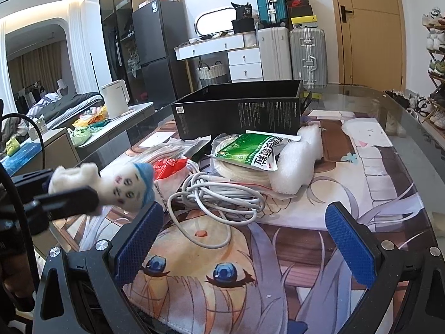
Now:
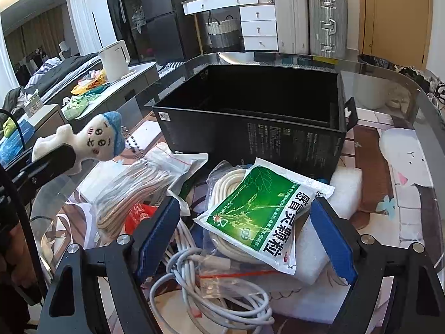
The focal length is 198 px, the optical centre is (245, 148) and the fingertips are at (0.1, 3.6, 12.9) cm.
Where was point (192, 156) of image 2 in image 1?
[198, 139]
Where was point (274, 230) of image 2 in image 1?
[260, 151]
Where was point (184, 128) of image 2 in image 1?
[194, 118]
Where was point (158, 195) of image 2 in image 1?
[174, 157]
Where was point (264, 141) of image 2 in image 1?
[249, 115]
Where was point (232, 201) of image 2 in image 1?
[230, 145]
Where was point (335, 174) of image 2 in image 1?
[299, 130]
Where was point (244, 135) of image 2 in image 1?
[235, 113]
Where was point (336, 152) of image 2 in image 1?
[296, 114]
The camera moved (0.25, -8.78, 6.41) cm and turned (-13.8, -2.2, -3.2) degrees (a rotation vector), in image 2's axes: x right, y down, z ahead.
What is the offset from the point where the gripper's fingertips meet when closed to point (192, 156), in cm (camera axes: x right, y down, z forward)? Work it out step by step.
In image 1: (198, 139)
Lens distortion: small
With the camera's turn undone = (198, 139) rotated by (13.8, 2.2, 3.2) degrees = (206, 87)
Disparity in y = 87 - 156 = -69 px
Pixels from centre = 87 - 148 = -61 px
Depth = (focal length · move down - pixels from centre · move ahead) / disparity = (198 · (-8.78) - (-61) · 6.41) / (-69) = (-1738.44 - (-391.01)) / (-69) = -1347.43 / (-69) = 19.5 cm
Right of the camera ≈ -5.4 cm
Down from the camera ≈ 0.7 cm
Offset = (right, down, depth) - fingertips = (-5.4, 0.7, 19.5) - (0.1, 3.6, 12.9) = (-5.5, -2.9, 6.6) cm
Between the fingers? no
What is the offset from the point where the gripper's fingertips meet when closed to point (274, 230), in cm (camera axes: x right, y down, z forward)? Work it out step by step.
In image 1: (260, 151)
Lens distortion: small
With the camera's turn undone = (260, 151) rotated by (13.8, 2.2, 3.2) degrees = (269, 104)
Disparity in y = 104 - 230 = -126 px
Pixels from centre = 104 - 148 = -44 px
Depth = (focal length · move down - pixels from centre · move ahead) / disparity = (198 · (-8.78) - (-44) · 6.41) / (-126) = (-1738.44 - (-282.04)) / (-126) = -1456.4 / (-126) = 11.6 cm
Right of the camera ≈ 1.9 cm
Down from the camera ≈ 5.1 cm
Offset = (right, down, depth) - fingertips = (1.9, 5.1, 11.6) - (0.1, 3.6, 12.9) = (1.8, 1.5, -1.3) cm
Between the fingers? maybe
